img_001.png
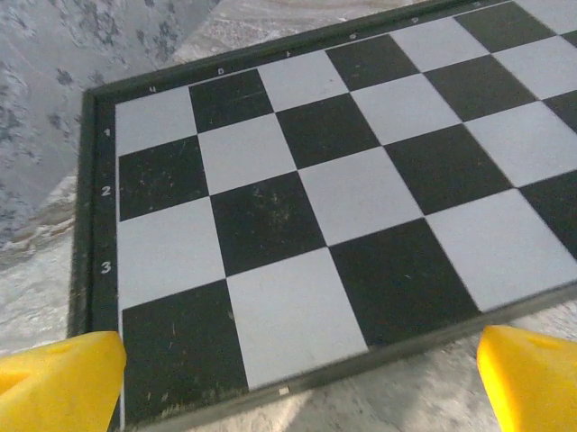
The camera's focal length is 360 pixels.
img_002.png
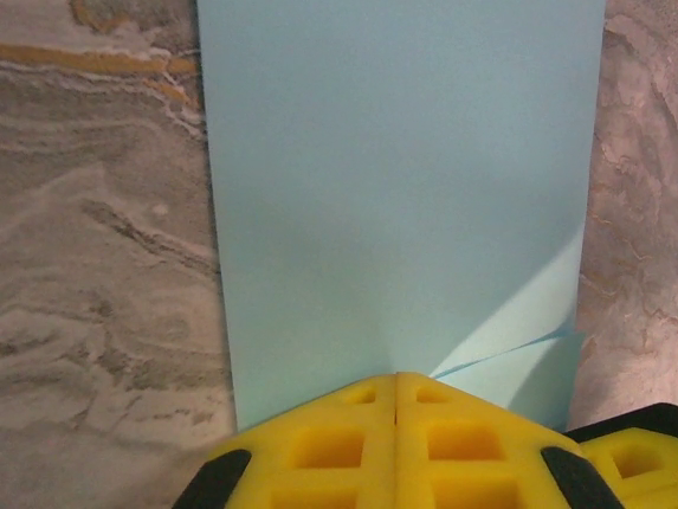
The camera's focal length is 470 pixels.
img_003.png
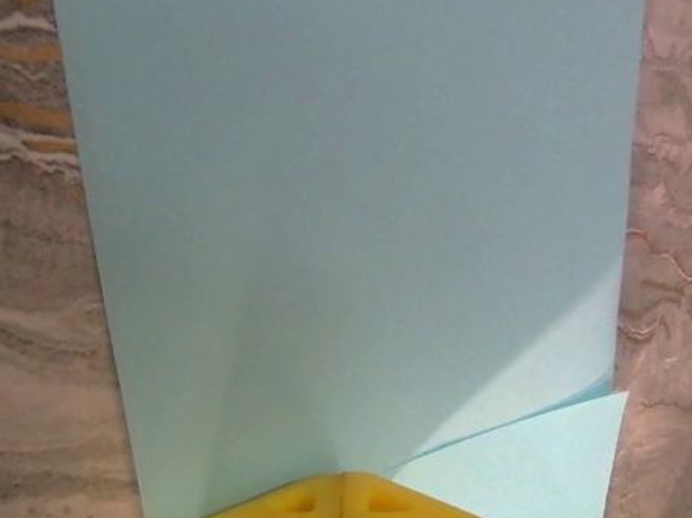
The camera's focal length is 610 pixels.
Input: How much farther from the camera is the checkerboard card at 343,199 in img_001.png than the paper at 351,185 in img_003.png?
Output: 5.7 centimetres
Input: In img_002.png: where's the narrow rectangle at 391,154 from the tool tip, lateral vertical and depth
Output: 0.0 centimetres to the left, 4.6 centimetres up, 1.7 centimetres forward
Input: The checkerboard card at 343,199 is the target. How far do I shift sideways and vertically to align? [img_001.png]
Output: 1.8 centimetres to the right, 1.5 centimetres up
